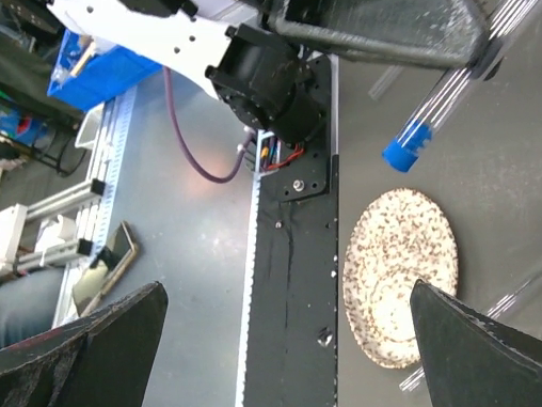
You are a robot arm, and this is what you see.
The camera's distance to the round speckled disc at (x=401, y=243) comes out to 407 millimetres.
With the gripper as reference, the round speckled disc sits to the right.
